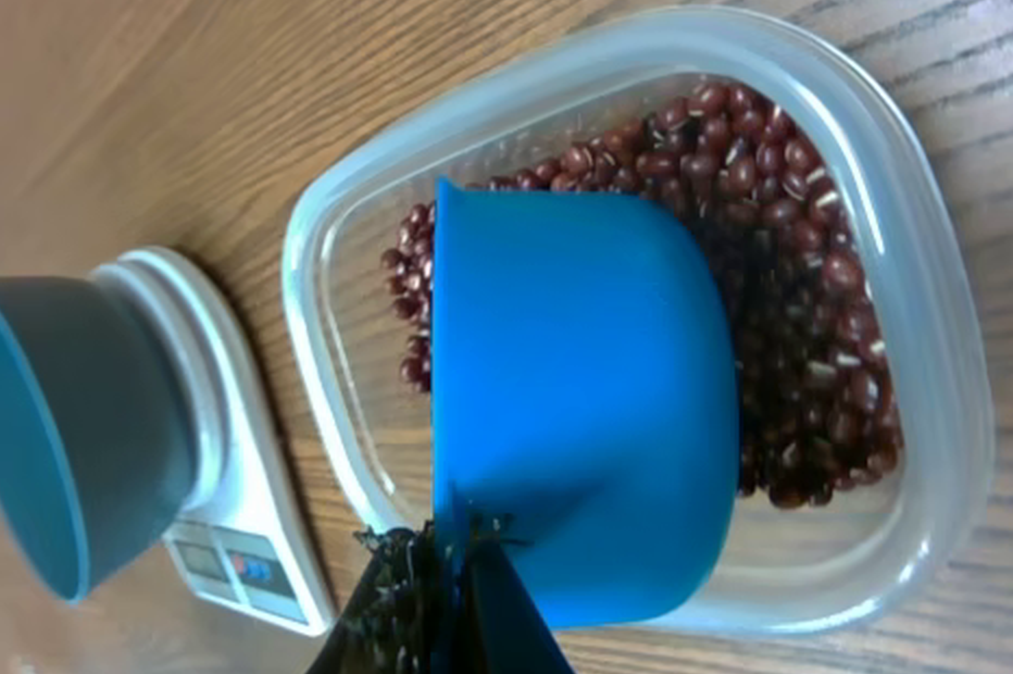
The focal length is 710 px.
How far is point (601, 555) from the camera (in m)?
0.107
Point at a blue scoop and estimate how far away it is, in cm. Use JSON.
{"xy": [583, 375], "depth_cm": 11.0}
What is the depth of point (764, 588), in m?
0.132
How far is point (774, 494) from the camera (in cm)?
15.2
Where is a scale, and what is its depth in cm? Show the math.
Position in the image: (240, 548)
Endpoints: (145, 248), (262, 617)
Span in the image = √((262 − 145)² + (617 − 248)²) = 387 px
Physical span ≈ 21.7 cm
Distance = focal length × physical span / span in the image = 710 × 21.7 / 387 = 39.8 cm
